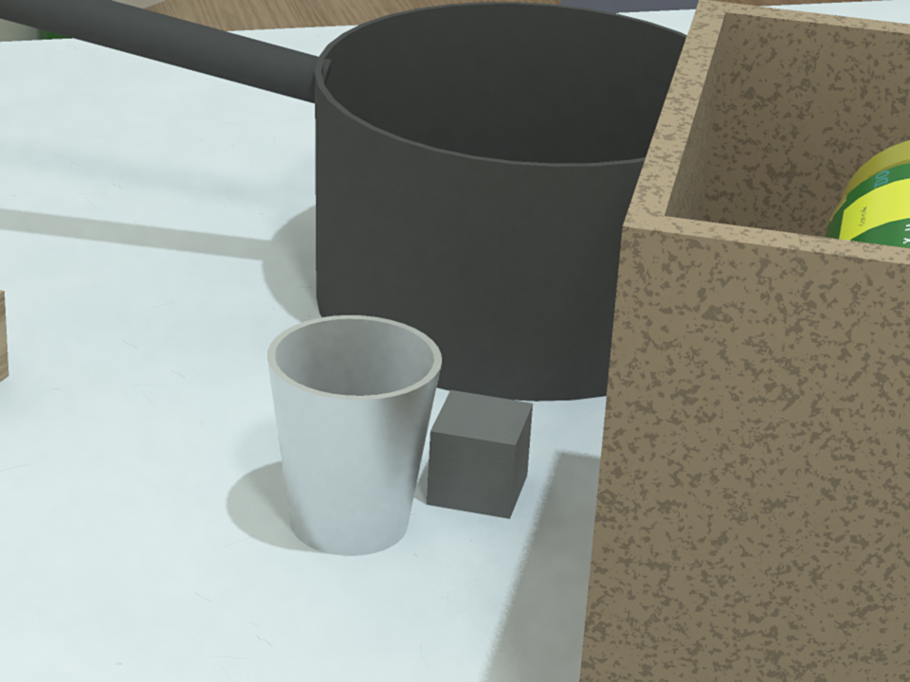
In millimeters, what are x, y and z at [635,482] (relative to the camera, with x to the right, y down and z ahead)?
(55, 43, 672)

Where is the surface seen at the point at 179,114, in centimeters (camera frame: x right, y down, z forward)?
(-15.5, -12.8, 125.1)

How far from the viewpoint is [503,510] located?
0.90 m

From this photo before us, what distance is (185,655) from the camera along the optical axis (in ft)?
2.65

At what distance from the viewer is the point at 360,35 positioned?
3.483 feet

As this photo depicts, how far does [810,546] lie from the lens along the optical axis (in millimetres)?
669

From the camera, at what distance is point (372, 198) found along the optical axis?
96.8cm

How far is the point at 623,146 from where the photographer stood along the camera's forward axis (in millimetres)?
1118

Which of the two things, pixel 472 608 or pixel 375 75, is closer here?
pixel 472 608

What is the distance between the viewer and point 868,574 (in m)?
0.67

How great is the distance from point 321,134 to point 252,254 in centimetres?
12.0

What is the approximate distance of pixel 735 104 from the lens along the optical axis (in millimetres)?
811

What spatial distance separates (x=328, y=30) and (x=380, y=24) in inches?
12.30

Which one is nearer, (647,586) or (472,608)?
(647,586)

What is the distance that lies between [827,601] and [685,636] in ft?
0.15

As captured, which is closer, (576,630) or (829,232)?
(829,232)

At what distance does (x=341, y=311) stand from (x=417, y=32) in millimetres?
160
